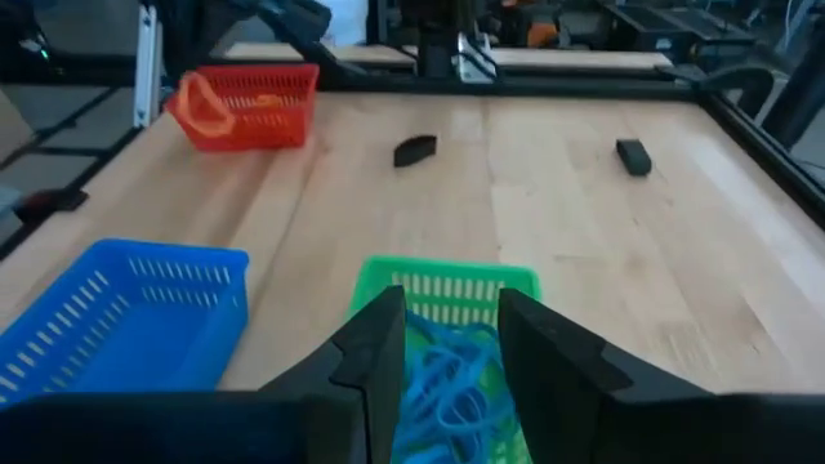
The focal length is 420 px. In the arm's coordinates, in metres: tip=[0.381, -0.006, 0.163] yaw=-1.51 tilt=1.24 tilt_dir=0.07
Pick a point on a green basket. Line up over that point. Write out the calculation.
Green basket: pixel (444, 290)
Going straight down, the gripper lands: below the image
Offset right in the image ~ 0.008 m
Offset up in the image ~ 0.118 m
Image right, in the arm's axes = (cos(yaw), sin(yaw)) = (cos(-1.51), sin(-1.51)) = (0.061, -0.998)
Image up, in the arm's axes = (-sin(yaw), cos(yaw)) = (0.998, 0.061)
Move = offset right * image right + offset up * image up = 0.008 * (0.061, -0.998) + 0.118 * (0.998, 0.061) = (0.118, -0.001) m
New position = tip + move = (0.381, -0.006) + (0.118, -0.001) = (0.499, -0.007) m
Length of the move = sqrt(0.118**2 + (-0.001)**2) = 0.118 m
Lined up before moving (within 0.02 m)? 0.118 >= 0.02, so no
